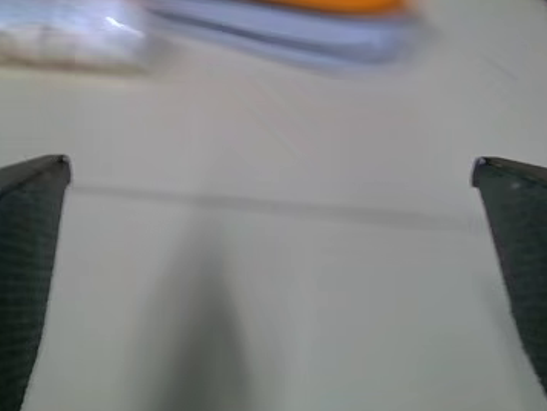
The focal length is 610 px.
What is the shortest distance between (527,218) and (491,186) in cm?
1.2

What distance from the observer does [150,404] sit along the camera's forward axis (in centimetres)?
13.4

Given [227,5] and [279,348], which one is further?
[227,5]

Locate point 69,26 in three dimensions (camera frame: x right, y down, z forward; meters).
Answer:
(-0.093, -0.081, 0.263)

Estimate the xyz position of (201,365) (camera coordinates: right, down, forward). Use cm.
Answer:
(-1.7, 3.7, 14.4)

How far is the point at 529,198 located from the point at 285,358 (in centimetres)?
7.9

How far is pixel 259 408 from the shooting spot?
13.8 cm

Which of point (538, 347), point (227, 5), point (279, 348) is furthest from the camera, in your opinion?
point (227, 5)

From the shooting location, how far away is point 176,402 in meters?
0.136

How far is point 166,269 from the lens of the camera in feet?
0.551

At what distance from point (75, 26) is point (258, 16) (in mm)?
89

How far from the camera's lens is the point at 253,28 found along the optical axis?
0.300m

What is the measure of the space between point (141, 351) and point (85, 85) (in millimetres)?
145

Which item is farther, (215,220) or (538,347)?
(215,220)

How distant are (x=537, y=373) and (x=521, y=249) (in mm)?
17

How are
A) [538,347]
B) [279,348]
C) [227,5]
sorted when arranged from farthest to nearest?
[227,5] → [279,348] → [538,347]

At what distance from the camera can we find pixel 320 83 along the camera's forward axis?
27.5cm

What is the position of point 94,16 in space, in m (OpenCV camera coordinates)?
(-0.082, -0.087, 0.267)

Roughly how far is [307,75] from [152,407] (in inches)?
7.23

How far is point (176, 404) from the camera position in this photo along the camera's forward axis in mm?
136

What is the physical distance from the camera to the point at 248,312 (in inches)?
6.28

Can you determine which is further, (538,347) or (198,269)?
(198,269)

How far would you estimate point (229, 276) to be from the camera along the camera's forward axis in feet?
0.554
